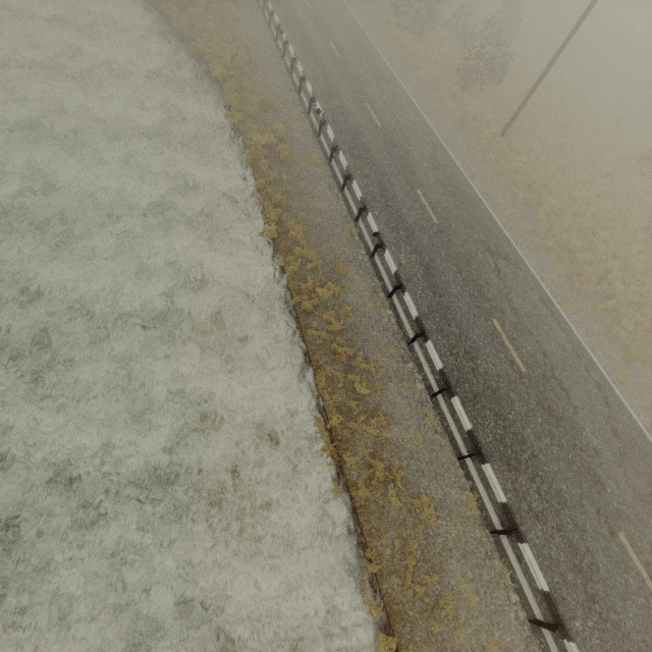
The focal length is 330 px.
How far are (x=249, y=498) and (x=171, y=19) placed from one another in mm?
27644

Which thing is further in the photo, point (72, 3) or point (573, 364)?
point (72, 3)

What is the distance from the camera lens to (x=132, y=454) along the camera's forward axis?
9000 millimetres

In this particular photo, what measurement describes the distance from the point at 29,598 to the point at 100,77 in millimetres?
21735

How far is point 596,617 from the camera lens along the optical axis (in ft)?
27.8

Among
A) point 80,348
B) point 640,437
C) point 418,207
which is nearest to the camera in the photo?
point 80,348

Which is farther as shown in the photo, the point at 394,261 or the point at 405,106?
the point at 405,106

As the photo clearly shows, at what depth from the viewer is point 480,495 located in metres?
9.54

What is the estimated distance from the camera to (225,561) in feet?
27.1

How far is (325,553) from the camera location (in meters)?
8.72

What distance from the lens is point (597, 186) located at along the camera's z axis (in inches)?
773

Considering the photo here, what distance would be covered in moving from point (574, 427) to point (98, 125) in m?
23.2

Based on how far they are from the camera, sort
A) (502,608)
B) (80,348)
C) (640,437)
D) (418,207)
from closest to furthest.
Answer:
1. (502,608)
2. (80,348)
3. (640,437)
4. (418,207)

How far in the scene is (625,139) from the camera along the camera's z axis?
2417 centimetres

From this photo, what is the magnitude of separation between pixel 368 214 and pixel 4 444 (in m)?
13.7

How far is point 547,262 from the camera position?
15.5 metres

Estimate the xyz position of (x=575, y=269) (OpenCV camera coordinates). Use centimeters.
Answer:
(1173, -266, 1535)

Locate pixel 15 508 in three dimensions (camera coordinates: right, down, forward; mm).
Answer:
(-7613, 4488, 8000)

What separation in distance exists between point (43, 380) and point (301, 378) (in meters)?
7.53

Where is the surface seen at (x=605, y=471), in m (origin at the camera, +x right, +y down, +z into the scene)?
(9.02, 4.68, 10.52)

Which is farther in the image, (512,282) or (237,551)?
(512,282)

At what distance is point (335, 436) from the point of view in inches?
389
